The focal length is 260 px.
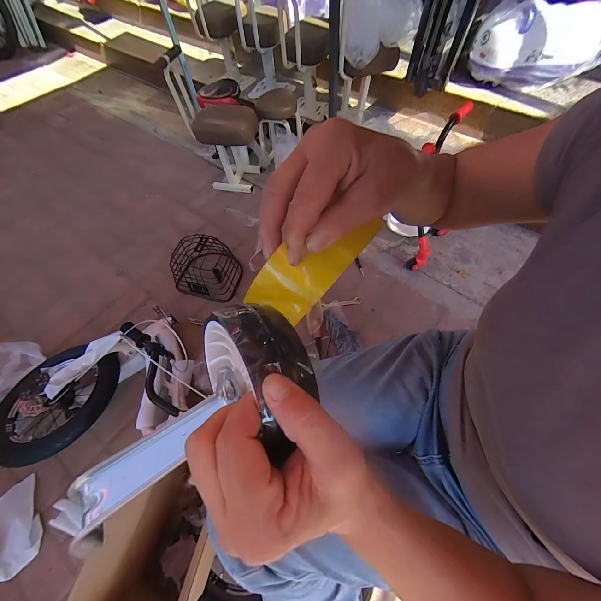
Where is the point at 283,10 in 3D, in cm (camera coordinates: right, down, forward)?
(-7.0, -116.7, 104.8)

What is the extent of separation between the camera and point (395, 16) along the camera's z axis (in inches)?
33.93

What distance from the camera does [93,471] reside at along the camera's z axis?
184 millimetres

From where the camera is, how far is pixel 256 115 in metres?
1.074

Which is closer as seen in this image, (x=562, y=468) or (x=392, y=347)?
(x=562, y=468)

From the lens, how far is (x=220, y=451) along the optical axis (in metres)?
0.120

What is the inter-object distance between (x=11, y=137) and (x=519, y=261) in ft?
8.850

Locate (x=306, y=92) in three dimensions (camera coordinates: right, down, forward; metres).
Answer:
(0.032, -1.069, 1.336)

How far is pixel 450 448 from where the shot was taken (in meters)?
0.326

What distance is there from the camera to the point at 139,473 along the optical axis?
0.180 metres

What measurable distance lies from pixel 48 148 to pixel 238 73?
129.3 cm

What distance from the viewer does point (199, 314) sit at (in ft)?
3.086

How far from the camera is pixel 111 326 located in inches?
36.58

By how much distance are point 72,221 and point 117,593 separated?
1363 millimetres

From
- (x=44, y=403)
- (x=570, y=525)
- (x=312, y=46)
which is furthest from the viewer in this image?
(x=312, y=46)

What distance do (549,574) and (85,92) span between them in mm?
2624

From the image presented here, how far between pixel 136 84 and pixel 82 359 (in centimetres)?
187.6

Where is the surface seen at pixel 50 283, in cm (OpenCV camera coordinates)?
(-93.8, -6.3, 97.8)

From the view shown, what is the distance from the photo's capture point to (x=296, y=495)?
0.119 m

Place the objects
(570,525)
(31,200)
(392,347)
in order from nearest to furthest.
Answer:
(570,525), (392,347), (31,200)

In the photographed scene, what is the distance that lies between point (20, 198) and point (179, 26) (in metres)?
1.328

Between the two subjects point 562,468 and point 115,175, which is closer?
point 562,468

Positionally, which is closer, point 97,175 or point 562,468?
point 562,468
